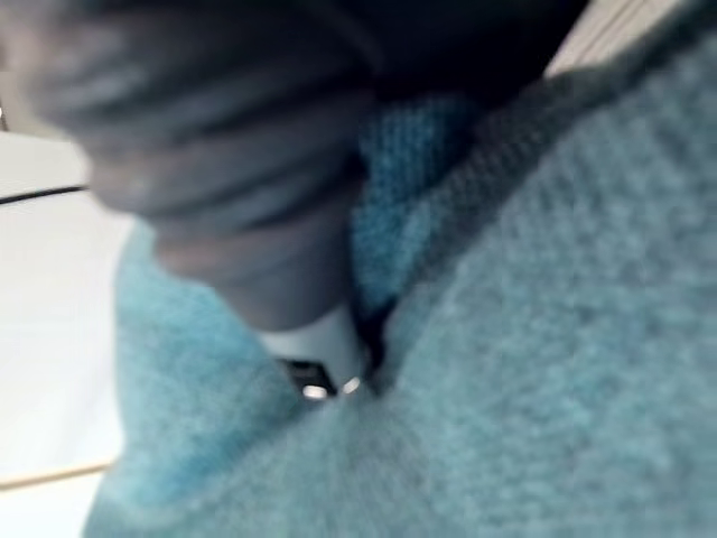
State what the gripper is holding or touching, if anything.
The gripper's tip is pressed against the blue-grey fabric.
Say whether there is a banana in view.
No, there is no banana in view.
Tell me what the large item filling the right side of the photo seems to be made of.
It seems to be made of a soft knitted or woven fabric.
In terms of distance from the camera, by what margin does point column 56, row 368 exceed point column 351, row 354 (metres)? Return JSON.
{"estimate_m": 0.771}
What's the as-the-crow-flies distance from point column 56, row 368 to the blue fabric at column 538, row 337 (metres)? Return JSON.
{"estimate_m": 1.131}
